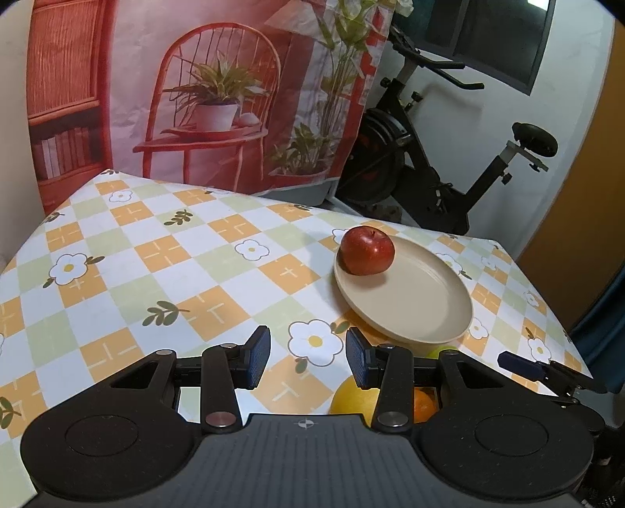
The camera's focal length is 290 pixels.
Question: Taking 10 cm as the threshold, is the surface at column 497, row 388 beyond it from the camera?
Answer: No

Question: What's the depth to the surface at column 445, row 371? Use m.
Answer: About 0.081 m

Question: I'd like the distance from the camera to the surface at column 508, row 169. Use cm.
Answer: About 111.8 cm

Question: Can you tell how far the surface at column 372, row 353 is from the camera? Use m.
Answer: About 0.111 m

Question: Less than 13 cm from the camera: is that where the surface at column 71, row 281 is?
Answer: No

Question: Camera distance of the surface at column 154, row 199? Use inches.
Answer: About 16.0 in

